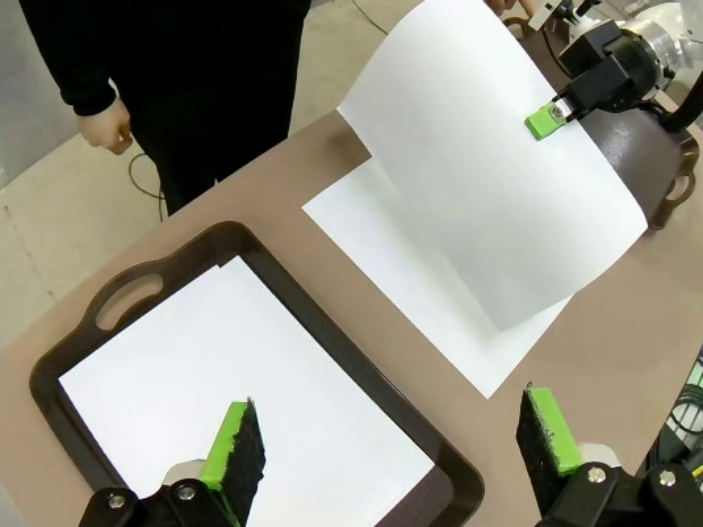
Tell me how far it is between pixel (402, 274) and pixel (539, 434). Report lengths in m. Round it.
=> 0.41 meters
Distance between pixel (54, 425) and pixel (553, 454) please
Report lengths in m. Round it.
=> 0.46 meters
What's the spatial distance between pixel (417, 443) and pixel (644, 506)? Report lengths in m. Round it.
=> 0.39 meters
Depth-wise, pixel (553, 454) or pixel (54, 425): which comes first?
=> pixel (553, 454)
Depth of pixel (539, 434) from the viewer? Report lengths in m. Round it.
=> 0.12 meters
please estimate depth for pixel (417, 443)
Report lengths in m. Round it.
=> 0.45 meters
